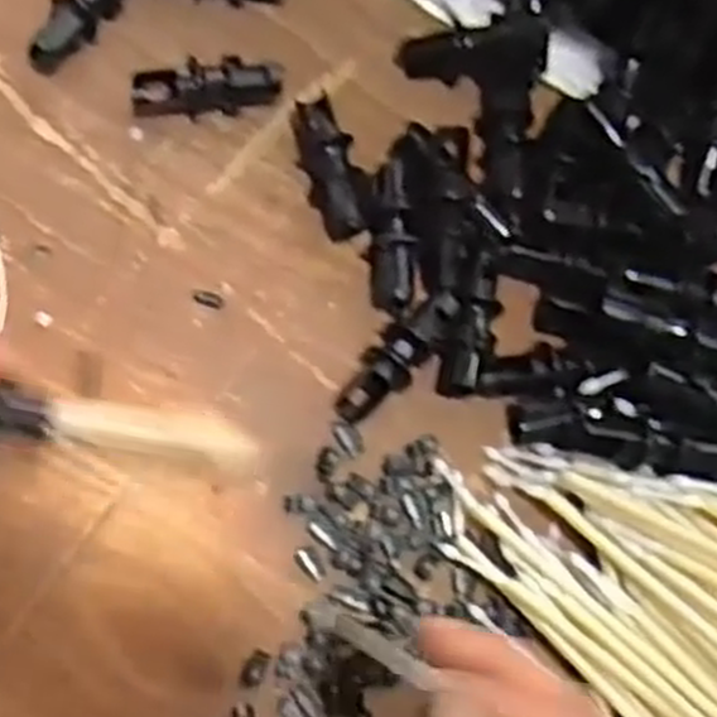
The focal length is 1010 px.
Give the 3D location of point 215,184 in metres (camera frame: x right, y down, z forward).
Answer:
(-0.067, -0.079, 0.474)

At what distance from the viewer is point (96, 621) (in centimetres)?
40.1

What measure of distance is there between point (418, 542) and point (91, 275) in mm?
186

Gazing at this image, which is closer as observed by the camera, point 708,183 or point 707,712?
point 707,712

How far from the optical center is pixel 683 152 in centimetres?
52.5

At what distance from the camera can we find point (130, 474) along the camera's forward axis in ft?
1.384

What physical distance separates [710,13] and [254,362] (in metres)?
0.267

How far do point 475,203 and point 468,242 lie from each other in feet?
0.062

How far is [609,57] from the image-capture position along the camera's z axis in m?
0.522

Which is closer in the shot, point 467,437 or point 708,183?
point 467,437

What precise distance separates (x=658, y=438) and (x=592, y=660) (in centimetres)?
9.8

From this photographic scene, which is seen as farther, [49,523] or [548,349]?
[548,349]

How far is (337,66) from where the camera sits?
0.507m

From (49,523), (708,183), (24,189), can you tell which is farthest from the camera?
(708,183)

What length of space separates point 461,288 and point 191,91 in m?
0.149

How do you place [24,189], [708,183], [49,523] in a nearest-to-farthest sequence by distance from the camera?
[49,523]
[24,189]
[708,183]

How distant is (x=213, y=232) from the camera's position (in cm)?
46.5

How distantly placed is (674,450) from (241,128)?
24.1 centimetres

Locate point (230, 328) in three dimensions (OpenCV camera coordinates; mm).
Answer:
(-58, -13, 452)

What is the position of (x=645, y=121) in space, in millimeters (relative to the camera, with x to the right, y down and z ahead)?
(135, -110, 522)

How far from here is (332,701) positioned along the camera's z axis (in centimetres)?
40.9

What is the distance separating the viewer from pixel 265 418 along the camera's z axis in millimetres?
444

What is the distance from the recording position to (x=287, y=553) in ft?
1.401
